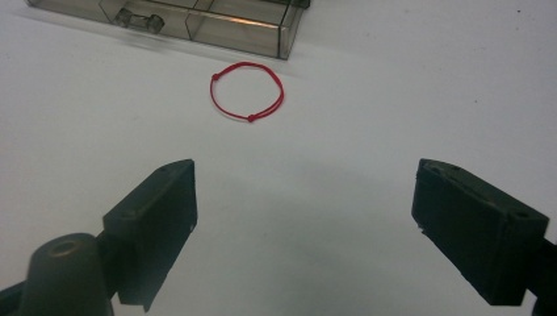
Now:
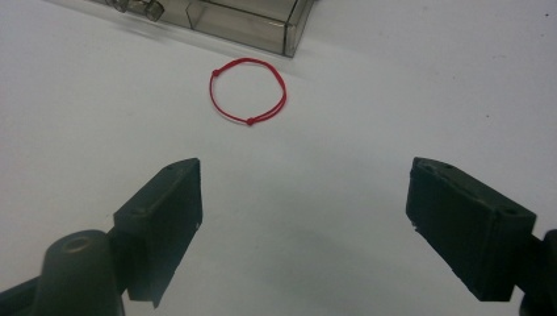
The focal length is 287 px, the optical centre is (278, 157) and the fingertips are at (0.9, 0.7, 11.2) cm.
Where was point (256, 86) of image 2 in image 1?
[255, 86]
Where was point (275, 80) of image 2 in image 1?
[272, 80]
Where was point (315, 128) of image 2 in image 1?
[314, 121]
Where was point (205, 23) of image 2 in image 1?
[203, 33]
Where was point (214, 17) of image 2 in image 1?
[212, 28]
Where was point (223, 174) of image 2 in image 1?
[223, 172]
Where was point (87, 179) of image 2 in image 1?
[93, 181]
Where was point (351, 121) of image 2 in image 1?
[347, 114]
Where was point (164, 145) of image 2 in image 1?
[168, 145]
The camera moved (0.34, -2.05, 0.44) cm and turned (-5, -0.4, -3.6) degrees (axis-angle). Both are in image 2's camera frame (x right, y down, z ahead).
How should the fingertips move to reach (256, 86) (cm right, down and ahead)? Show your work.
In image 1: (255, 86)
Lens distortion: small
Without the rotation = (255, 86) rotated by (5, 0.4, 3.6) degrees = (262, 58)
Disparity in y = 58 − 86 = -28 px
Pixels from centre = 58 − 157 = -99 px
Depth = (focal length × move down − pixels from centre × move ahead) / disparity = (287 × (-2.05) − (-99) × 0.44) / (-28) = (-588.35 − (-43.56)) / (-28) = -544.79 / (-28) = 19.5 cm
Right of the camera = (x − centre x) × depth / focal length = (256 − 278) × 19.5 / 287 = -1.5 cm
Down from the camera = (y − centre y) × depth / focal length = (86 − 157) × 19.5 / 287 = -4.8 cm
Offset = (right, down, depth) − fingertips = (-1.5, -4.8, 19.5) − (0.9, 0.7, 11.2) = (-2.4, -5.5, 8.3) cm
Between the fingers? no
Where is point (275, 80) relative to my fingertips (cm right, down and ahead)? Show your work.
In image 1: (272, 80)
Lens distortion: small
Without the rotation = (272, 80) rotated by (5, 0.4, 3.6) degrees = (280, 52)
Disparity in y = 52 − 80 = -28 px
Pixels from centre = 52 − 157 = -105 px
Depth = (focal length × move down − pixels from centre × move ahead) / disparity = (287 × (-2.05) − (-105) × 0.44) / (-28) = (-588.35 − (-46.2)) / (-28) = -542.15 / (-28) = 19.4 cm
Right of the camera = (x − centre x) × depth / focal length = (275 − 278) × 19.4 / 287 = -0.2 cm
Down from the camera = (y − centre y) × depth / focal length = (80 − 157) × 19.4 / 287 = -5.2 cm
Offset = (right, down, depth) − fingertips = (-0.2, -5.2, 19.4) − (0.9, 0.7, 11.2) = (-1.1, -5.9, 8.2) cm
Between the fingers? no
